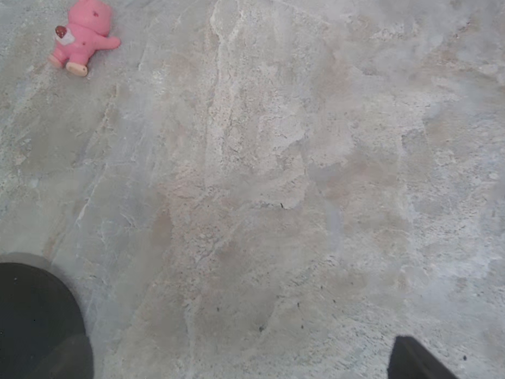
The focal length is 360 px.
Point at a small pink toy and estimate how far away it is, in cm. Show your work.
Location: (81, 38)
Opposite edges: (64, 67), (109, 7)
Size in pixels = sqrt((109 - 64)^2 + (67 - 7)^2) = 75 px
Real size ≈ 6.0 cm
Depth = focal length * real size / size in pixels = 360 * 6.0 / 75 = 28.8 cm
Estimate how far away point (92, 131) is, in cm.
27.5
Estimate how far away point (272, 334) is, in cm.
20.3
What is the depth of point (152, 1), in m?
0.346
